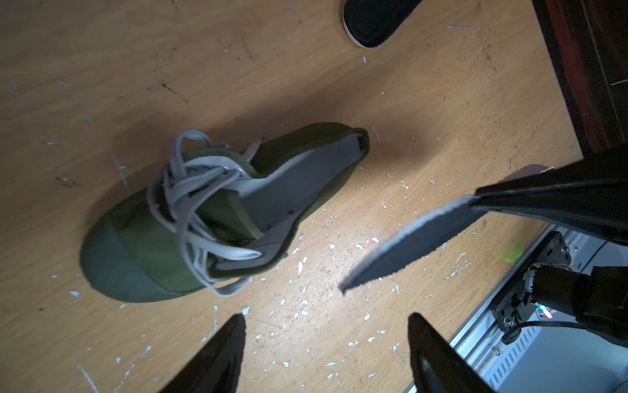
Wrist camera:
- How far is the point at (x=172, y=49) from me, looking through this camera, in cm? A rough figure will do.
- 22cm
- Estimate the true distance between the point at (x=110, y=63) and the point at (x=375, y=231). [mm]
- 325mm
